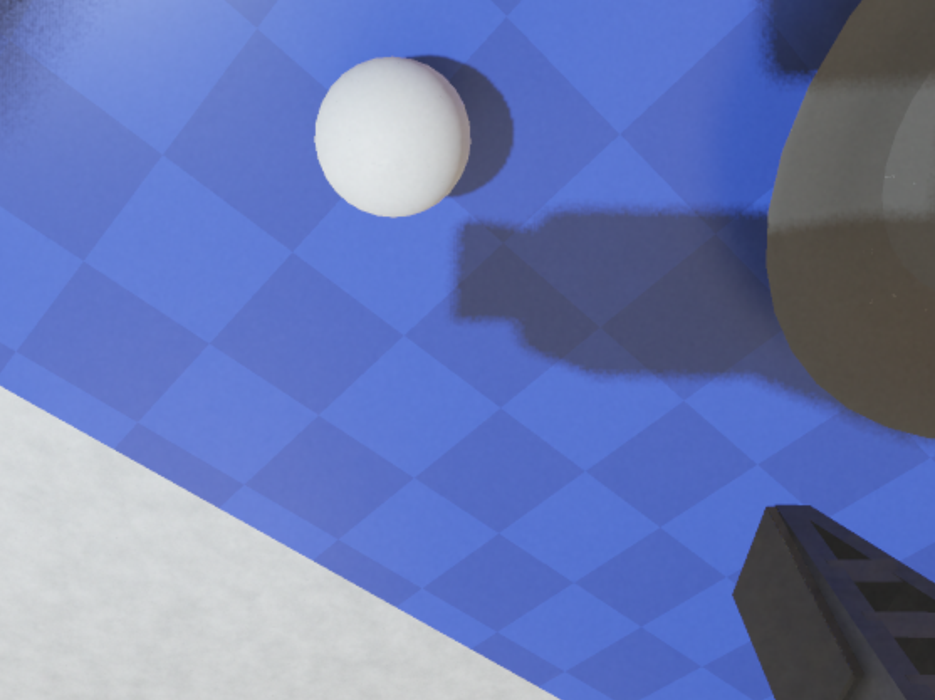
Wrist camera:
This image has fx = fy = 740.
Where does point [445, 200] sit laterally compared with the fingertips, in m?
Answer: 0.017 m right
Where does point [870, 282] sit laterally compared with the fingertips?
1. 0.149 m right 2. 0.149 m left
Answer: 1
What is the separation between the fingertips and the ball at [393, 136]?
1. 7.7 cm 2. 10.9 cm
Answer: 2
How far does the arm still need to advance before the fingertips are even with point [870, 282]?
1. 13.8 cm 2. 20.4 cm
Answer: 1
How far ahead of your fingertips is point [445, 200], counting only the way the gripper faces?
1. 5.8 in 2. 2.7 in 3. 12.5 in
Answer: 1
